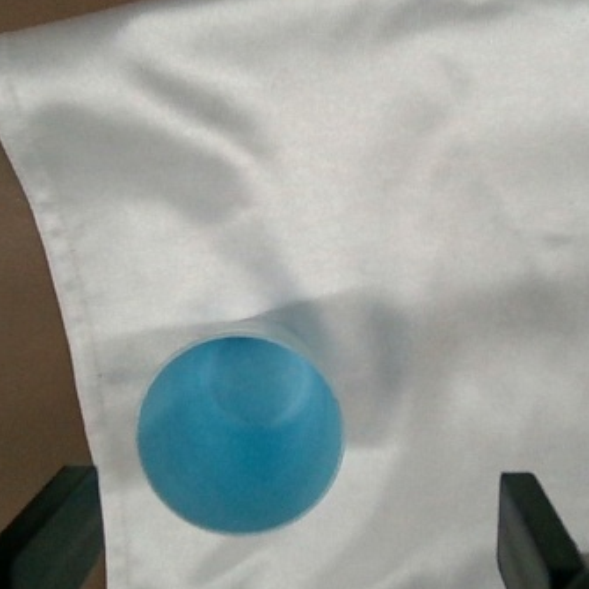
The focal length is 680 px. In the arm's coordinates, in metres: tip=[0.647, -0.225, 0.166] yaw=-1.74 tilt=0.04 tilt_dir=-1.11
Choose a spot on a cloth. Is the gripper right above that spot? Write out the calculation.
Cloth: pixel (554, 180)
Spot straight below the gripper: (312, 352)
Offset right in the image ≈ 0.116 m
Offset up in the image ≈ 0.080 m
Image right, in the arm's axes = (cos(yaw), sin(yaw)) = (cos(-1.74), sin(-1.74)) = (-0.168, -0.986)
Image up, in the arm's axes = (-sin(yaw), cos(yaw)) = (0.986, -0.168)
Move = offset right × image right + offset up × image up = 0.116 × (-0.168, -0.986) + 0.080 × (0.986, -0.168) = (0.059, -0.128) m
New position = tip + move = (0.647, -0.225) + (0.059, -0.128) = (0.706, -0.353) m
Length of the move = √(0.059² + (-0.128)²) = 0.141 m
Lined up (within 0.02 m)? 0.141 ≥ 0.02, so no
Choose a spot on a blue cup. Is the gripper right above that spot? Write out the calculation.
Blue cup: pixel (238, 417)
Spot straight below the gripper: (312, 352)
Offset right in the image ≈ -0.036 m
Offset up in the image ≈ -0.031 m
Image right, in the arm's axes = (cos(yaw), sin(yaw)) = (cos(-1.74), sin(-1.74)) = (-0.168, -0.986)
Image up, in the arm's axes = (-sin(yaw), cos(yaw)) = (0.986, -0.168)
Move = offset right × image right + offset up × image up = -0.036 × (-0.168, -0.986) + (-0.031) × (0.986, -0.168) = (-0.025, 0.041) m
New position = tip + move = (0.647, -0.225) + (-0.025, 0.041) = (0.622, -0.184) m
Length of the move = √((-0.025)² + 0.041²) = 0.048 m
Lined up (within 0.02 m)? 0.048 ≥ 0.02, so no
